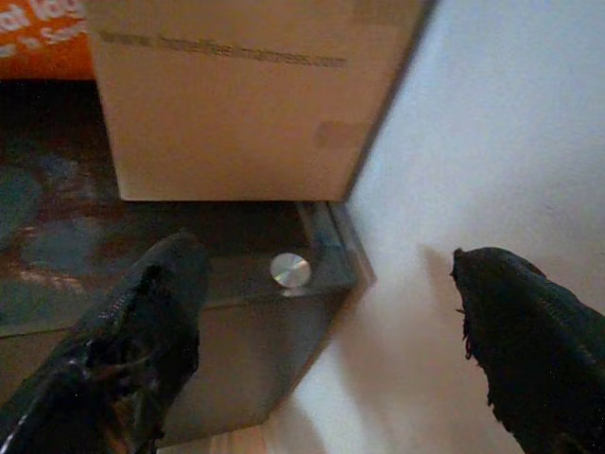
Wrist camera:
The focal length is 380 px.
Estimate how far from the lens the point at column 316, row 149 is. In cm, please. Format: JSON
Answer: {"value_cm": 26.7}
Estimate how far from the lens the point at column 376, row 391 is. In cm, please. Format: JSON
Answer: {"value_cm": 33.4}
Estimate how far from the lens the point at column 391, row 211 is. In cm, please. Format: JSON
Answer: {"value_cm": 27.7}
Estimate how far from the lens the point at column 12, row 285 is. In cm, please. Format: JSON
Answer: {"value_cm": 23.1}
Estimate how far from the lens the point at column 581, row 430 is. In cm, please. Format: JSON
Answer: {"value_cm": 6.1}
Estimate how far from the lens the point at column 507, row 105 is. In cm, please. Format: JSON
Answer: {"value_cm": 17.6}
